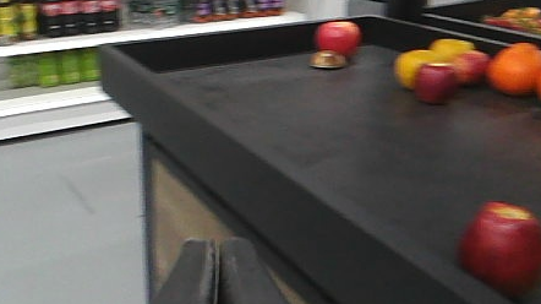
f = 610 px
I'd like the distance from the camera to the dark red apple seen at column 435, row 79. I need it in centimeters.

~105.7 centimeters

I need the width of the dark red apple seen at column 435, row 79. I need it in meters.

~0.075 meters

